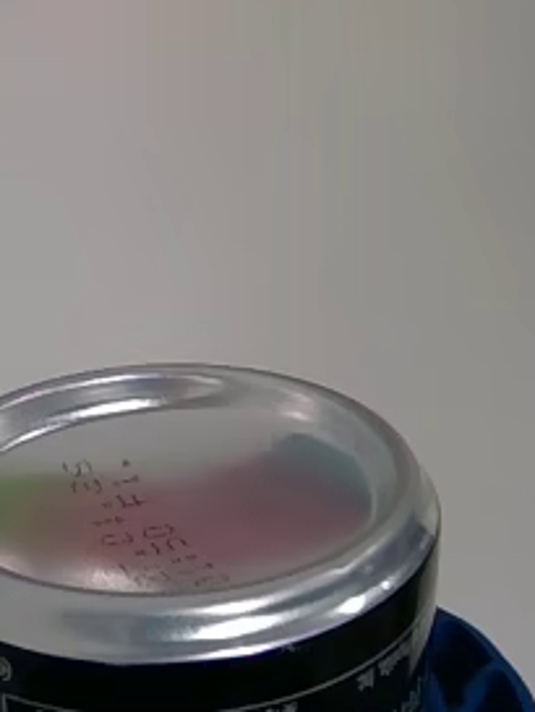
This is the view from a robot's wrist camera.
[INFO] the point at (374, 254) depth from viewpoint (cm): 30.8
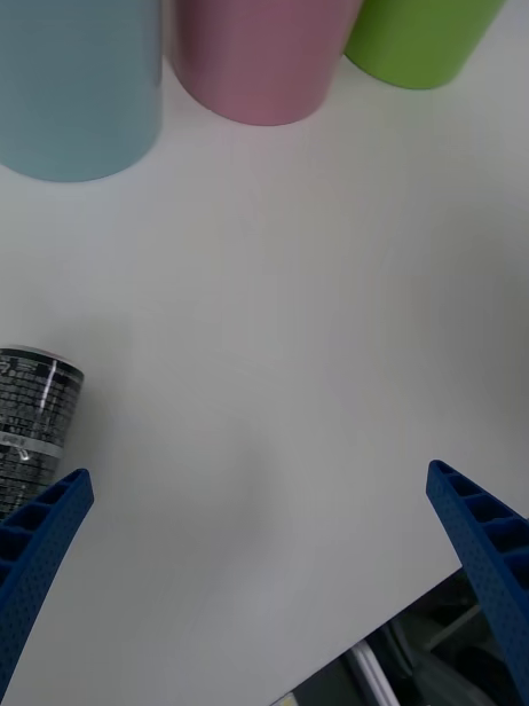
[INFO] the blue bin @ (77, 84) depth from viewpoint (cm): 26.5
